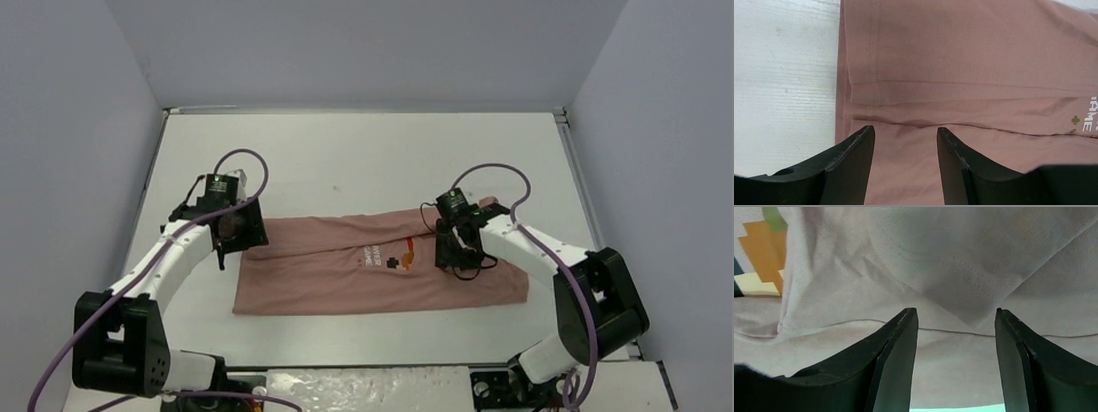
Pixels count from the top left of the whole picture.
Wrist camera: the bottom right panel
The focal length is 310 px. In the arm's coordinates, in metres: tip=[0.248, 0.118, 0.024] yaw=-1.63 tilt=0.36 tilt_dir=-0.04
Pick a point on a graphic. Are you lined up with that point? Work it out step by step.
Graphic: pixel (753, 242)
Going straight down, the gripper lands at: (955, 304)
Error right in the picture ≈ -0.101 m
Error up in the picture ≈ 0.031 m
Picture right, in the arm's axes = (cos(yaw), sin(yaw)) = (cos(-1.63), sin(-1.63)) = (-0.059, -0.998)
Picture up, in the arm's axes = (-sin(yaw), cos(yaw)) = (0.998, -0.059)
Move = error right × picture right + error up × picture up = -0.101 × (-0.059, -0.998) + 0.031 × (0.998, -0.059) = (0.037, 0.099) m
New position = tip + move = (0.248, 0.118) + (0.037, 0.099) = (0.285, 0.217) m
Distance to move = √(0.037² + 0.099²) = 0.106 m
Lined up (within 0.02 m)? 0.106 ≥ 0.02, so no
